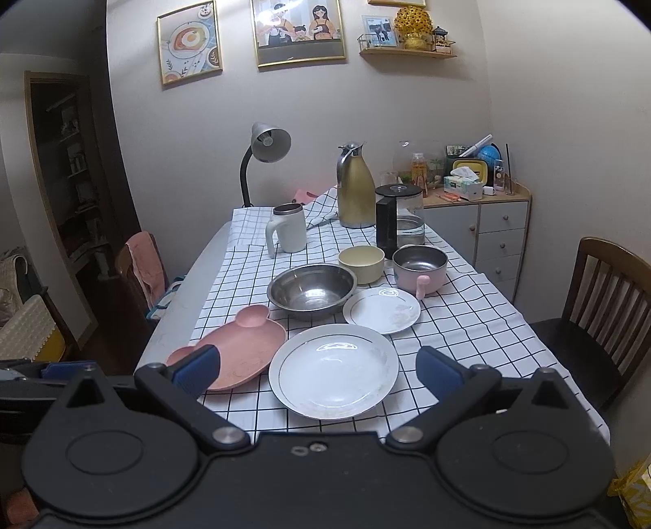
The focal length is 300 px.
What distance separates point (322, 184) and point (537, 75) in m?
1.12

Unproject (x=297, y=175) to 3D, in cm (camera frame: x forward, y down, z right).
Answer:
(133.1, -46.2, -10.5)

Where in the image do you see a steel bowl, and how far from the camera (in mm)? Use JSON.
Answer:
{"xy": [311, 290], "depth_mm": 694}

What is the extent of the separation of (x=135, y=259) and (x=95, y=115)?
197.9cm

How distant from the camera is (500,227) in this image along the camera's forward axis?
115.5 cm

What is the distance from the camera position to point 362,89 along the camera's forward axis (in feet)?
3.80

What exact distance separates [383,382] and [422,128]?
1248mm

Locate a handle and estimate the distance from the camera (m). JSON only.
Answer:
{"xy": [422, 287], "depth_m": 0.577}

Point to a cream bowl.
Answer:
[361,263]

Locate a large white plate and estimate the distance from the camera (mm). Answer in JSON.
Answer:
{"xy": [334, 368], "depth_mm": 484}

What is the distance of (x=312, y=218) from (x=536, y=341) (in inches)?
33.82

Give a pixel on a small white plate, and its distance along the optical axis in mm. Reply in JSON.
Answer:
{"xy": [381, 310], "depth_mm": 608}

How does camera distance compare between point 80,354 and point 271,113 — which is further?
point 80,354

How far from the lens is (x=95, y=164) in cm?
211.3

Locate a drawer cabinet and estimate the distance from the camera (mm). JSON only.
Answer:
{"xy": [484, 236], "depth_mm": 1169}

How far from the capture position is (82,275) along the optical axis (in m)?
2.67

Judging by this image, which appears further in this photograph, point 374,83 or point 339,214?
point 374,83

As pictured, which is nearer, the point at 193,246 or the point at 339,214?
the point at 339,214

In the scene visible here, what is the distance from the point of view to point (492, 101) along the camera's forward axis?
3.777ft

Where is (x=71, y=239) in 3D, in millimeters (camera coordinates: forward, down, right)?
(2632, -434, -2916)

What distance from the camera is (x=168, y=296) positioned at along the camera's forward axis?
4.016ft

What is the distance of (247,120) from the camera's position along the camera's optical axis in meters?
1.18

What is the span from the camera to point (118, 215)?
7.718ft
